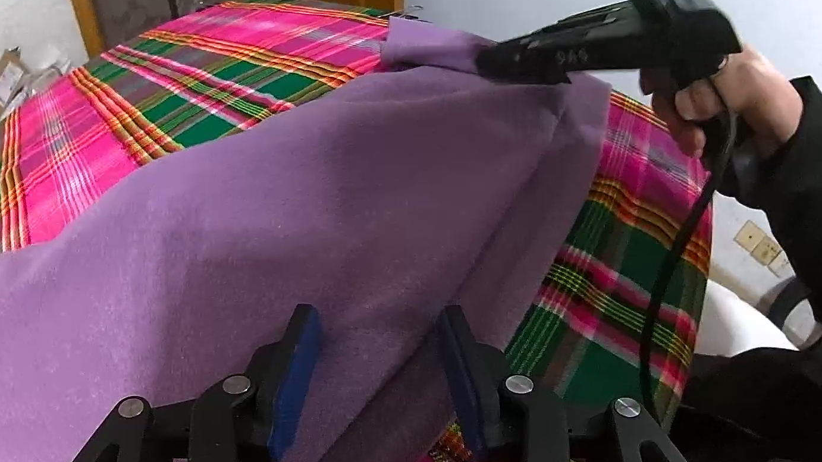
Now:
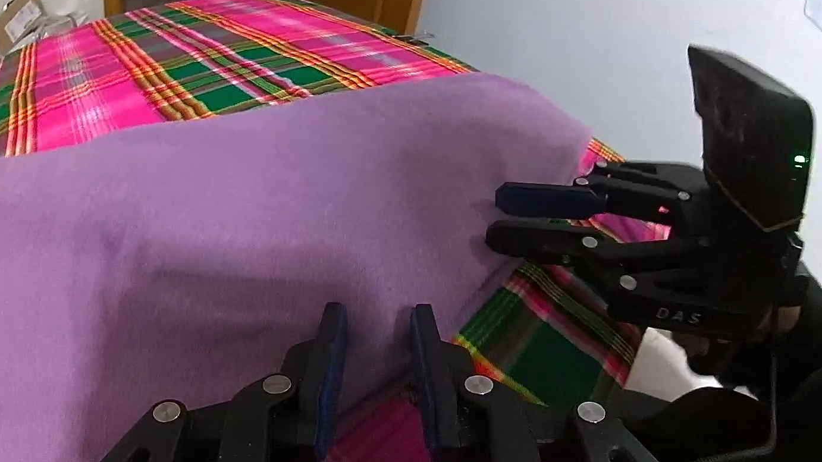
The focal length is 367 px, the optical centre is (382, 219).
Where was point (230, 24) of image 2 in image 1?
[205, 42]
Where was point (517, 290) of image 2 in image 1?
[558, 309]
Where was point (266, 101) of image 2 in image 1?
[248, 126]
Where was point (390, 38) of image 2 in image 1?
[376, 19]
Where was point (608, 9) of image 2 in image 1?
out of view
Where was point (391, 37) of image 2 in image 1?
[376, 18]
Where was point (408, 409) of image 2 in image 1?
out of view
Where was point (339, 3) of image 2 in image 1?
out of view
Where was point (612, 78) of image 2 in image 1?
hidden
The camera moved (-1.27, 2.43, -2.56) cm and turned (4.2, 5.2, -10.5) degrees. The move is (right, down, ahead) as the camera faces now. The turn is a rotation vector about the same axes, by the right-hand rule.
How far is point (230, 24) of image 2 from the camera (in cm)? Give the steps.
Same point in image 1: (205, 42)
Lens distortion: too large to triangulate
Depth by eye: about 39.4 cm
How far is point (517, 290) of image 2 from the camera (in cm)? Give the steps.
Same point in image 1: (558, 309)
Lens distortion: too large to triangulate
Depth by eye: about 15.8 cm
